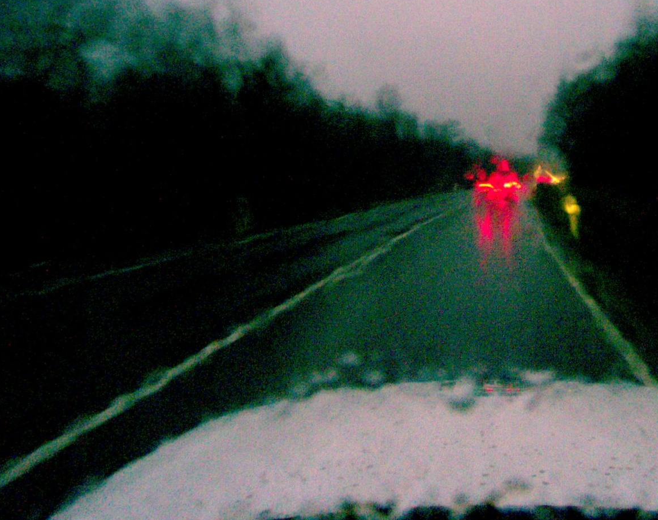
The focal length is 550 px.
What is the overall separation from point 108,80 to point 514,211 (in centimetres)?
1969

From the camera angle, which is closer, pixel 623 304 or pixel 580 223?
pixel 623 304

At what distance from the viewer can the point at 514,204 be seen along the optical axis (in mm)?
28357

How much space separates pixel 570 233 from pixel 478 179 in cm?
1571

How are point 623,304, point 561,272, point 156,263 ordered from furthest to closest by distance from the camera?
point 156,263 > point 561,272 > point 623,304

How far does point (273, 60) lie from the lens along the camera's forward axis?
110 feet

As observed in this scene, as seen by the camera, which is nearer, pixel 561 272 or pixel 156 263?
pixel 561 272

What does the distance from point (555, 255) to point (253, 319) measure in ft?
20.1

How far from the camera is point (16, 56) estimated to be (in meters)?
23.3

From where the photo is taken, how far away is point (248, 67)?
33.4 m

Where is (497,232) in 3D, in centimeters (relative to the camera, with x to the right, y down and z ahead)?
(889, -132, 2864)

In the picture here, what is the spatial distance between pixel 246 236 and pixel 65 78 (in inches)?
649

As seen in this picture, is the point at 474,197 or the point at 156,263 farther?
the point at 474,197

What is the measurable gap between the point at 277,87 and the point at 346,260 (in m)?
25.4

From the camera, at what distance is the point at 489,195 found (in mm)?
28518

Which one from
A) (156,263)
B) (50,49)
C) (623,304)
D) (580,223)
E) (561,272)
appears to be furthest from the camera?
(50,49)

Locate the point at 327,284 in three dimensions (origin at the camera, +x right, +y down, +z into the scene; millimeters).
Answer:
(-3, 342, 8530)

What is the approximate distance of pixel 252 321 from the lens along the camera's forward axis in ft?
21.0

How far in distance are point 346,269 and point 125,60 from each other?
26073 millimetres

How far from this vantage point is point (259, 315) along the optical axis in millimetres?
6578

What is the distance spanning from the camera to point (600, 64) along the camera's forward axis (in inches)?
1039

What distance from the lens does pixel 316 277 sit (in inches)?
328

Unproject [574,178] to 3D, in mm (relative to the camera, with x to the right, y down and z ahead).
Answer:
(6325, -1995, 13296)
